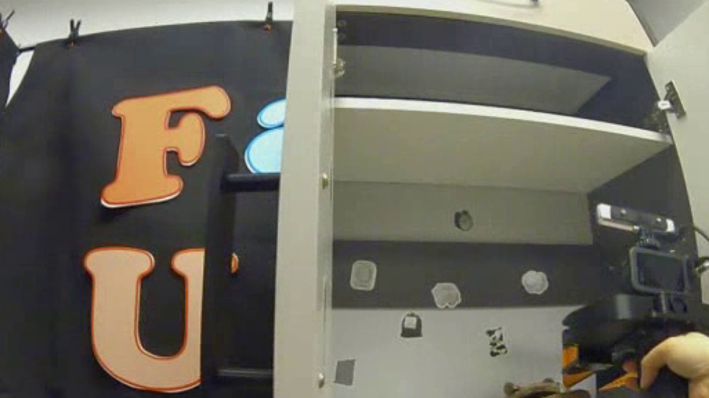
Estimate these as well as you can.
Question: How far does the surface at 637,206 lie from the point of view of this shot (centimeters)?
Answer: 60.0 cm.

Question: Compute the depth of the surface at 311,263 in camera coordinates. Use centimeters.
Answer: 15.7 cm.

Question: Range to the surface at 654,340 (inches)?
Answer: 12.8 in.

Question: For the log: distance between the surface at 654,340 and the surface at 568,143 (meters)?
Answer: 0.340 m.

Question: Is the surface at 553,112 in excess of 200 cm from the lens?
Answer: Nope.

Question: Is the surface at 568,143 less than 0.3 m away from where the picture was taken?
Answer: Nope.

